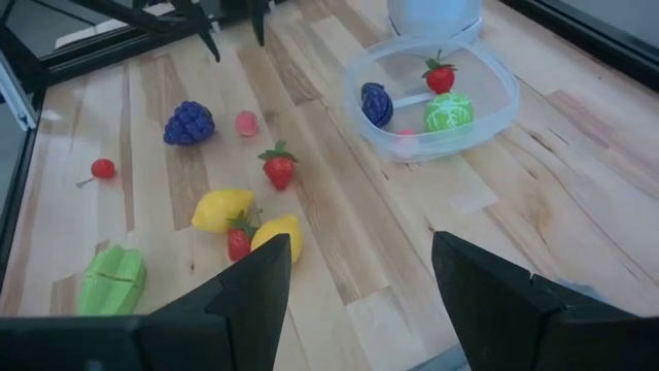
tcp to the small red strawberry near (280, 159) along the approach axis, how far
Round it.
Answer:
10 in.
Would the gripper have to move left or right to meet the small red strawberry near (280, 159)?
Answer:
Left.
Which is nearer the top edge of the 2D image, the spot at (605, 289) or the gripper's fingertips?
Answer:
The gripper's fingertips.
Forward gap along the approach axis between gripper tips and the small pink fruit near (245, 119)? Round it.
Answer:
13 in.
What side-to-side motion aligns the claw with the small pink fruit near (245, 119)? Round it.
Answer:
5 in to the left.
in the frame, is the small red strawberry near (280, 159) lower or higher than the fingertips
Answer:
Higher.
